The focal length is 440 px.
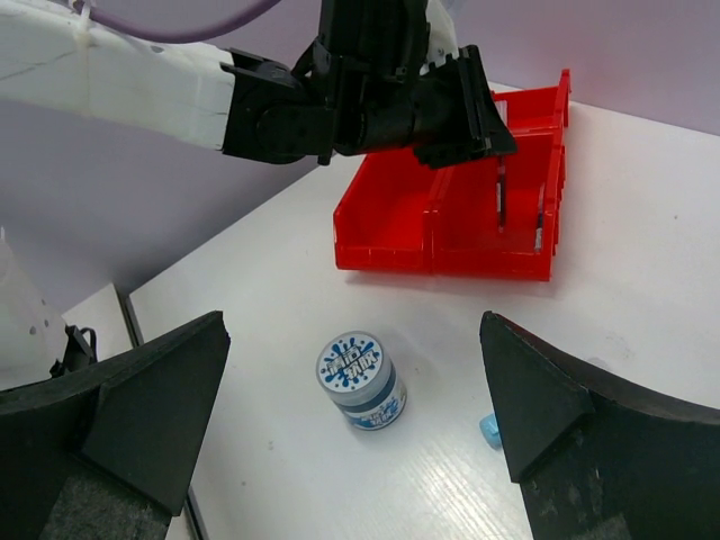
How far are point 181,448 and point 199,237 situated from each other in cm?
68.7

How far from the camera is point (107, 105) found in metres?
0.263

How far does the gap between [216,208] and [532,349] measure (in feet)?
2.342

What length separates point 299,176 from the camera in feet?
2.620

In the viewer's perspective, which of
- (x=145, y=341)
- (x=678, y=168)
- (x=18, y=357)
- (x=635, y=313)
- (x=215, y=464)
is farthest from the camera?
(x=145, y=341)

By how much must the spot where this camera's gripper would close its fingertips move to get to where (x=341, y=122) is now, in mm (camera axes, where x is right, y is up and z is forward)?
(-14, 119, 154)

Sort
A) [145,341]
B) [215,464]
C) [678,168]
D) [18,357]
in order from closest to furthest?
[18,357], [215,464], [678,168], [145,341]

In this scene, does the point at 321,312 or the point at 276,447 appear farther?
the point at 321,312

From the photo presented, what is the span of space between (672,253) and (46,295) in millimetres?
818

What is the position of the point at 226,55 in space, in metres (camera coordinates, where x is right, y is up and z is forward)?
(-0.094, 0.138, 0.287)

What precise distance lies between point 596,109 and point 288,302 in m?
0.508

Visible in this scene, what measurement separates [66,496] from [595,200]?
0.548 metres

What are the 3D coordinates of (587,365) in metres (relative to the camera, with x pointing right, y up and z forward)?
(0.048, -0.022, 0.097)

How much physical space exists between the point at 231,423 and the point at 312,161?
0.490 m

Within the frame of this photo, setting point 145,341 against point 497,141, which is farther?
point 145,341

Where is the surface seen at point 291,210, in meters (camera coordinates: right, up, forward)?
(-0.122, 0.088, 0.694)

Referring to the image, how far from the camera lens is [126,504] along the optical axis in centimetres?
8.9

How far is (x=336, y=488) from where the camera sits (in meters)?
0.378

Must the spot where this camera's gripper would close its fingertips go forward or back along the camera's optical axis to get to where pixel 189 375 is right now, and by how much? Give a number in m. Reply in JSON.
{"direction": "back", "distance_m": 0.030}

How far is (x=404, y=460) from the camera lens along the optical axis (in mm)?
377

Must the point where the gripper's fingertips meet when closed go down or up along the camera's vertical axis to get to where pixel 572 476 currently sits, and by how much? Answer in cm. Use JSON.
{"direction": "down", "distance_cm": 2.0}

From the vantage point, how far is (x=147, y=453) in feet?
0.319

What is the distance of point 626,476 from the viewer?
64mm

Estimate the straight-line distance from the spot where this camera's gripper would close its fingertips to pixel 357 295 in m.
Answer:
0.378

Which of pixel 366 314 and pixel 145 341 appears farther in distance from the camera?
pixel 145 341

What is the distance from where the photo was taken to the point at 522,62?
68.8 cm

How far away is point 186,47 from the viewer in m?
0.274
